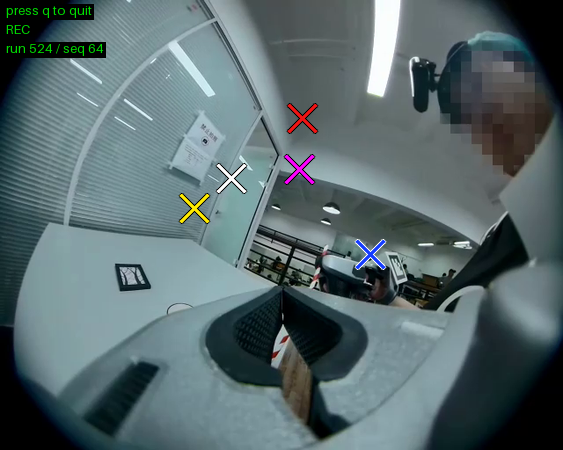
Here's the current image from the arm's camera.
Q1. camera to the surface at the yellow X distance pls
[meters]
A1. 1.04

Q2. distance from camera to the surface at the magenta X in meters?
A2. 2.28

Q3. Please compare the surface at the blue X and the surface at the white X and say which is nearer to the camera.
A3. surface at the white X

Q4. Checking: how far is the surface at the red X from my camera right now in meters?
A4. 2.42

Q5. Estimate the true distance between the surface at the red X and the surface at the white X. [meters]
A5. 2.26

